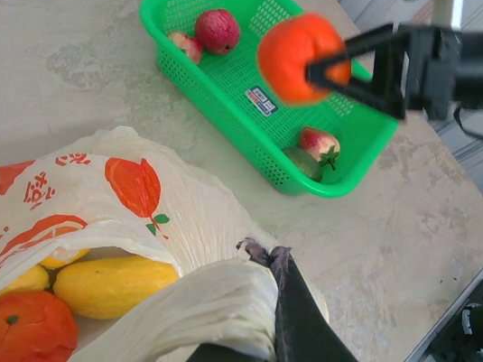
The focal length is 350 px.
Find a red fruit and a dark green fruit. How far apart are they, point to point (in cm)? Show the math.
Red fruit: pixel (217, 32), depth ~ 53.5 cm
Dark green fruit: pixel (301, 158), depth ~ 48.7 cm
Difference across the image ~ 22.6 cm
Depth difference = 53.5 - 48.7 = 4.8 cm
Distance = sqrt(difference across the image**2 + depth difference**2) = sqrt(22.6**2 + 4.8**2) = 23.1 cm
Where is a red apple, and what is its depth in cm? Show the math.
Position in the image: (187, 43)
Opposite edges: (175, 31), (201, 57)
Apparent size = sqrt((201 - 175)**2 + (57 - 31)**2) = 37 px
Real size ~ 5.1 cm
Depth = focal length * real size / apparent size = 350 * 5.1 / 37 = 48.2 cm
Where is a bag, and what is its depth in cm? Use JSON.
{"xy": [115, 190], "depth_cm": 25.6}
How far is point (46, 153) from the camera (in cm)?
40.3
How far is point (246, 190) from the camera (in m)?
0.49
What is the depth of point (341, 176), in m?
0.48
